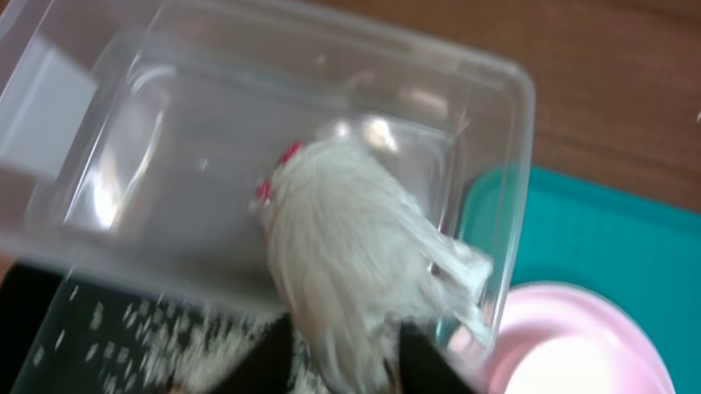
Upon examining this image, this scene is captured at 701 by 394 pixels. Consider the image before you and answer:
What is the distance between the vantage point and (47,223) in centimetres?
27.3

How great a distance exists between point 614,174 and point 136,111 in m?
0.43

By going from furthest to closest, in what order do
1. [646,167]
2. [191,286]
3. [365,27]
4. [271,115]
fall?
[646,167], [271,115], [191,286], [365,27]

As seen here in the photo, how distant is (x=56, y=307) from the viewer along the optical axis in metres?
0.28

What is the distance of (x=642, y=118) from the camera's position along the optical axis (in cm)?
35.6

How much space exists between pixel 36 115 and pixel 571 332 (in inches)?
16.26

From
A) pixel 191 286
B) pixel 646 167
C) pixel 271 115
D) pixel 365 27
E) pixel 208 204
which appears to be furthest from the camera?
pixel 646 167

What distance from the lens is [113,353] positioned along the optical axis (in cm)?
27.2

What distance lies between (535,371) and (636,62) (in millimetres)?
315

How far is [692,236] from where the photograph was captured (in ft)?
1.08

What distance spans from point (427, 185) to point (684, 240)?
0.774 feet

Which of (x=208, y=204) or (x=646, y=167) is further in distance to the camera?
(x=646, y=167)

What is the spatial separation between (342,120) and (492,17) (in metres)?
0.19

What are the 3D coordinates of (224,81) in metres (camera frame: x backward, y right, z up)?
(-0.321, -0.109, 0.100)

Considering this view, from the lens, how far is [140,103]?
1.024 feet

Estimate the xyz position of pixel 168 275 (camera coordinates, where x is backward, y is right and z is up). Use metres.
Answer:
(-0.276, -0.136, -0.059)

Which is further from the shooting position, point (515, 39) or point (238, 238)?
point (515, 39)

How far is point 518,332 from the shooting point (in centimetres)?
28.3

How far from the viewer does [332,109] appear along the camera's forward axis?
322 mm

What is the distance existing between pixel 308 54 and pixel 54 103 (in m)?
0.18

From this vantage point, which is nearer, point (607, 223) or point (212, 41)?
point (212, 41)

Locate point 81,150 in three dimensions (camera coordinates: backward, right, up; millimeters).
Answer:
(-285, -209, 37)

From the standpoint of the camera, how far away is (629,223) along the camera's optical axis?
12.89 inches
